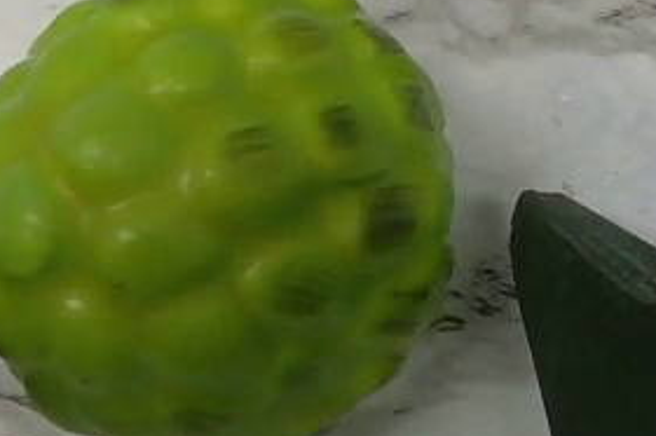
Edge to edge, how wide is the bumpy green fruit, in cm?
about 6.7 cm

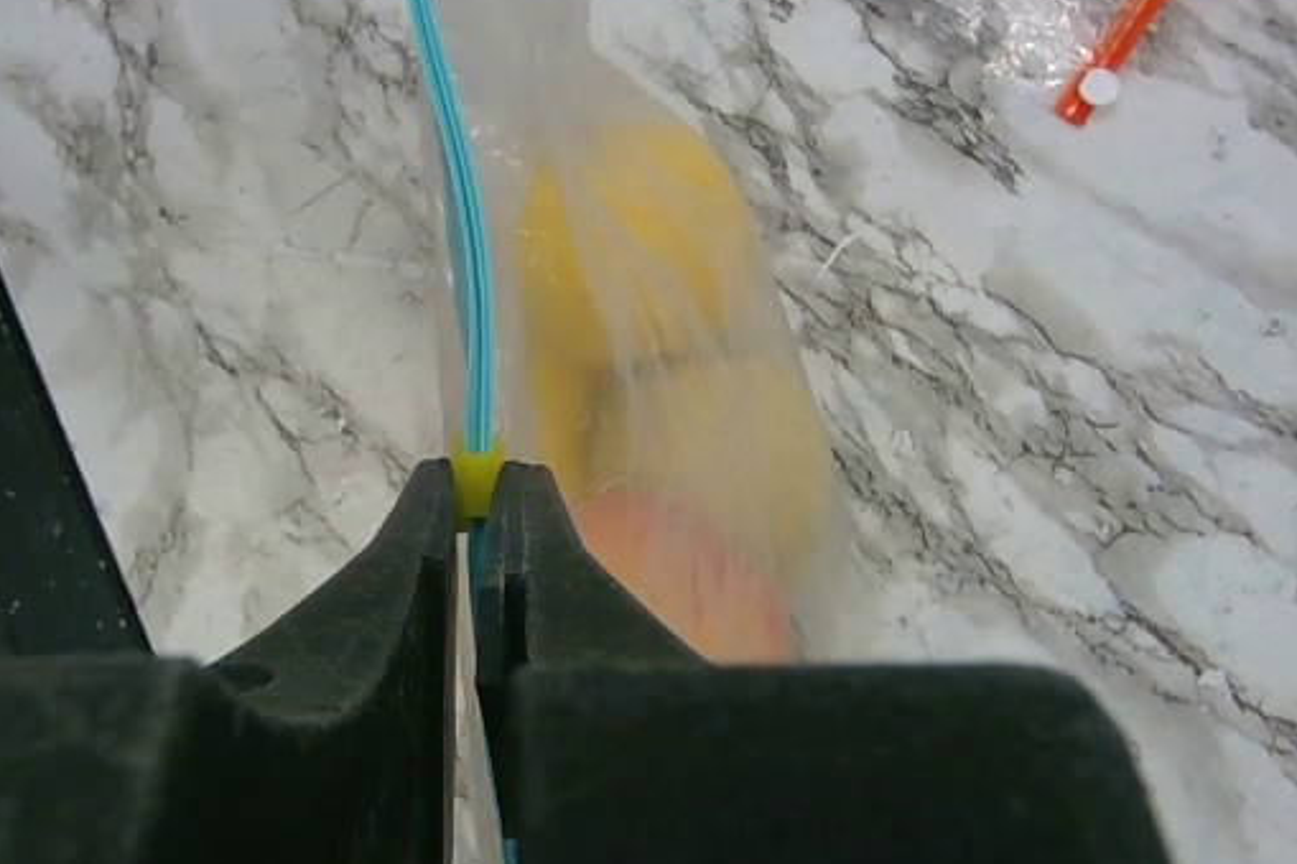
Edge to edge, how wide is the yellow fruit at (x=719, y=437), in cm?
about 8.8 cm

